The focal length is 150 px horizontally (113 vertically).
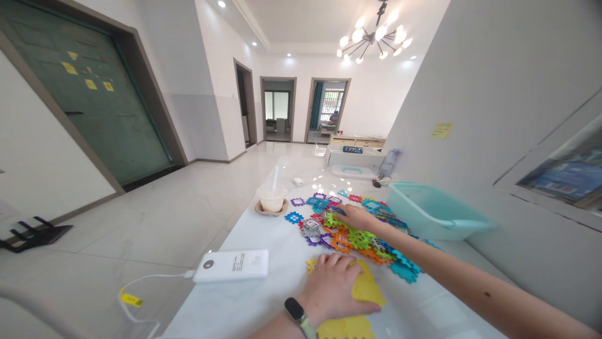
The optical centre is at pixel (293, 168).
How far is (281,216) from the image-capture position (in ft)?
1.692

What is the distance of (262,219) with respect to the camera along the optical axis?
19.61 inches

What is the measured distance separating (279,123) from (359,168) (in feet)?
21.553

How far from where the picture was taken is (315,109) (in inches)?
255.74

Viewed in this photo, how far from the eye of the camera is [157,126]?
2.182 metres

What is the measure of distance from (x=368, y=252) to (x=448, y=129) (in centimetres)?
63.7

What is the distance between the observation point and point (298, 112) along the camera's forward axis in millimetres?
3910

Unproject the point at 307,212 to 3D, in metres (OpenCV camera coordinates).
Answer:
(0.052, 0.213, 0.536)

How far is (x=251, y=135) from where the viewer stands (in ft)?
14.159

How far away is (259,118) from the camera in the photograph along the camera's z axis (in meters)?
4.047

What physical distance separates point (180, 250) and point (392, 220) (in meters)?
2.070

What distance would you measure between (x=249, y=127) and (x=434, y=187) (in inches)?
171.00

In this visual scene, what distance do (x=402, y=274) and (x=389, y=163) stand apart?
26.19 inches

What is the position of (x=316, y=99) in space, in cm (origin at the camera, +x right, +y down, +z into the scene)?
(105.7, -412.4, 653.0)

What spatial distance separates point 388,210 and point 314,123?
25.829ft

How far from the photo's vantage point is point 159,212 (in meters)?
1.708

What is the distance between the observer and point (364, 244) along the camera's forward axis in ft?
1.282

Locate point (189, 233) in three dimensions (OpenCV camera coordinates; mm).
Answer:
(-1198, 988, 1679)
